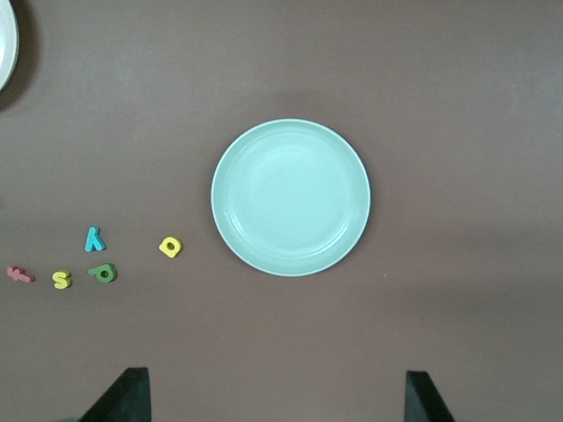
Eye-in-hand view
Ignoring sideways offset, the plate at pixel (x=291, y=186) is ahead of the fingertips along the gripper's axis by 40.7 centimetres.
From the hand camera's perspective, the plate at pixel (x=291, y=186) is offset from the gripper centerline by 6.0 centimetres up.
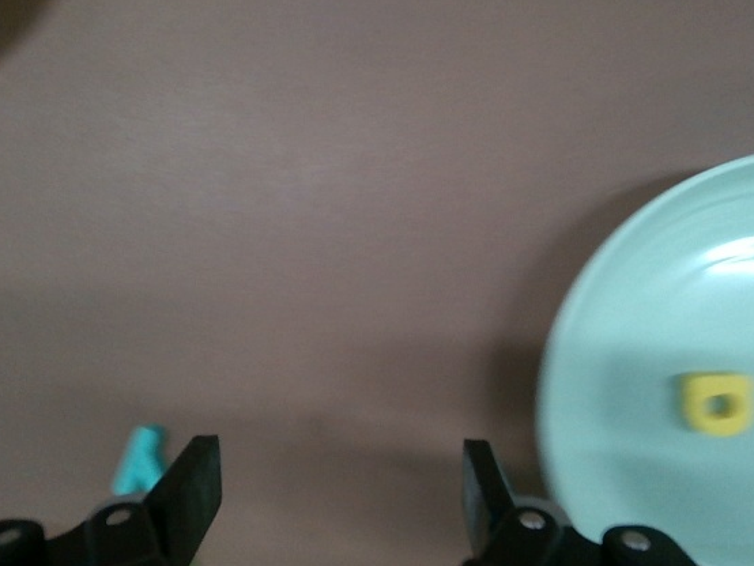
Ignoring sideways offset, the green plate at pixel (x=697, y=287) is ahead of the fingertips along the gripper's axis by 5.6 centimetres.
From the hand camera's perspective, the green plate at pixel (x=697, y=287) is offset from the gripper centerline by 4.6 centimetres up.
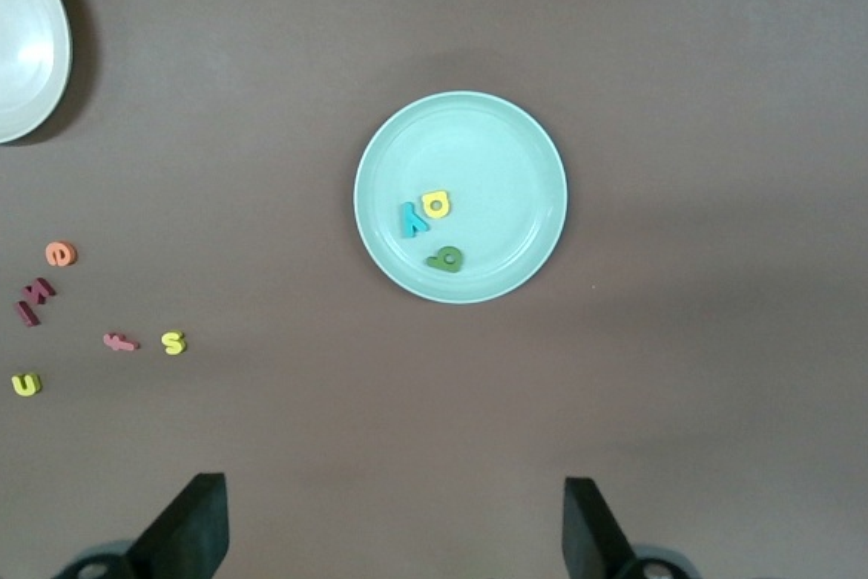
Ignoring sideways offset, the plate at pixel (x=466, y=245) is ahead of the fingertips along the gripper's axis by 41.2 centimetres.
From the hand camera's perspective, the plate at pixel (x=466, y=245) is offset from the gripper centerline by 4.8 centimetres up.
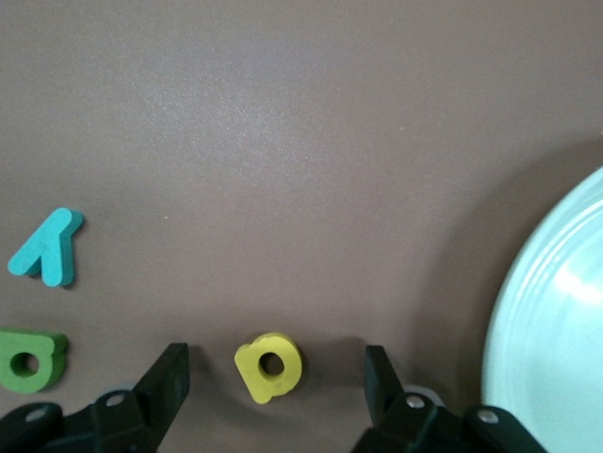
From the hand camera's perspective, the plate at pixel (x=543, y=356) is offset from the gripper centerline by 1.0 centimetres up.
